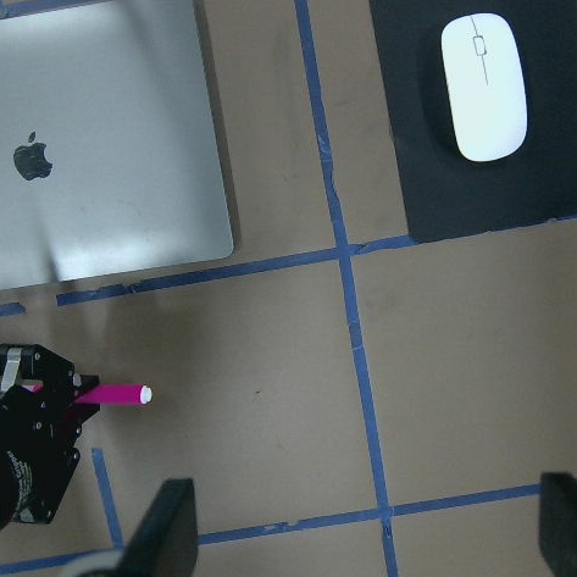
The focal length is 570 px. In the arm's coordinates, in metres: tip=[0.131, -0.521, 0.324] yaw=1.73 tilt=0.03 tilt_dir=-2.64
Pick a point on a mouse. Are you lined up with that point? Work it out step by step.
Mouse: pixel (483, 71)
Spot straight below the gripper: (343, 324)
Gap right in the image ≈ 0.112 m
Gap up in the image ≈ 0.198 m
Image right, in the arm's axes = (cos(yaw), sin(yaw)) = (cos(1.73), sin(1.73)) = (-0.159, 0.987)
Image up, in the arm's axes = (-sin(yaw), cos(yaw)) = (-0.987, -0.159)
Move = gap right × image right + gap up × image up = 0.112 × (-0.159, 0.987) + 0.198 × (-0.987, -0.159) = (-0.213, 0.079) m
Goal = tip + move = (0.131, -0.521) + (-0.213, 0.079) = (-0.082, -0.442) m
Length of the move = √((-0.213)² + 0.079²) = 0.227 m
Lined up (within 0.02 m)? 0.227 ≥ 0.02, so no
